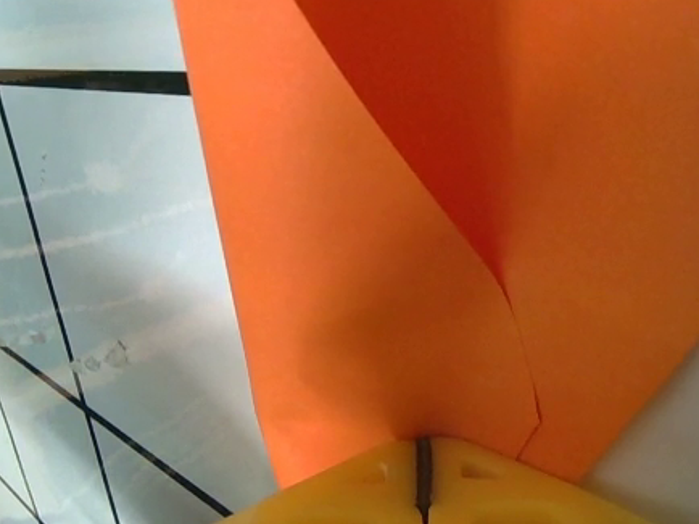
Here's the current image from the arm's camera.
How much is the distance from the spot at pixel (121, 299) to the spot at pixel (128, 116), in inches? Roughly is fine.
2in.
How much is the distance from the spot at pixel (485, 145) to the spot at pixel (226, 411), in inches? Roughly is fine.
4in.
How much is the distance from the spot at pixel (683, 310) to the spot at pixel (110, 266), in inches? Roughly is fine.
5in.
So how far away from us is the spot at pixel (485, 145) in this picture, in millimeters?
70mm.
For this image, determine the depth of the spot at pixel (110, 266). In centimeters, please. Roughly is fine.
16cm.
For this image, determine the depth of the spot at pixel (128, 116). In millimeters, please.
127mm.
